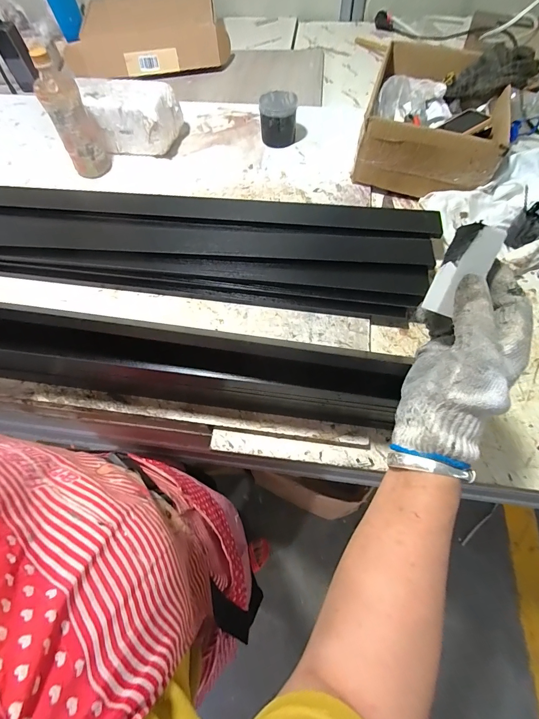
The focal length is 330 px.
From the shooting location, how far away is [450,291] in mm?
249

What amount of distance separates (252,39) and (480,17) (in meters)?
0.66

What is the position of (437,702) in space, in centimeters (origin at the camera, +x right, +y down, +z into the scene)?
(48.6, 99.2, 94.9)

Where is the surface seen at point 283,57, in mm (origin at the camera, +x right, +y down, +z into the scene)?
(40, -847, 918)

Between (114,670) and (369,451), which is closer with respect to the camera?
(114,670)

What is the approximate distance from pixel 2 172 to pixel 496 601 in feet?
5.91

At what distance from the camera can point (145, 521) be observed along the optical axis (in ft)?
0.73

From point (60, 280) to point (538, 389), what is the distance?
2.541 feet

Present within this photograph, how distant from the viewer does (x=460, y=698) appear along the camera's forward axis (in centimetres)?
93.9

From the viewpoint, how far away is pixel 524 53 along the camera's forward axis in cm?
61.6

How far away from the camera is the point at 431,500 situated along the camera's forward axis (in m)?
0.23

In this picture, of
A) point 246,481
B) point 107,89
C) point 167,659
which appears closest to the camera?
point 167,659

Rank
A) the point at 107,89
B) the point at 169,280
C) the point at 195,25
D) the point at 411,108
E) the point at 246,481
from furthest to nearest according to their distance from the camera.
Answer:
the point at 246,481 > the point at 195,25 > the point at 107,89 > the point at 411,108 > the point at 169,280

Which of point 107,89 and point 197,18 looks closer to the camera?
point 107,89

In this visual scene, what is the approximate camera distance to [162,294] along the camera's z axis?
0.56m

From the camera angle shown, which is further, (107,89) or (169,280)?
(107,89)

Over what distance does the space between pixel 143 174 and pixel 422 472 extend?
0.84m

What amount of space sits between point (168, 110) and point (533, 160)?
28.38 inches

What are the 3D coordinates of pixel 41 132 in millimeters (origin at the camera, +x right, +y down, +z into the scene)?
(-579, -575, 831)

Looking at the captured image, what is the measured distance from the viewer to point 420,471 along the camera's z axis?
0.24 m

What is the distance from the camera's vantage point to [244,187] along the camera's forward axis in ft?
2.26

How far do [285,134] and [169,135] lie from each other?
0.26 meters

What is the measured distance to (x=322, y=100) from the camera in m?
0.84
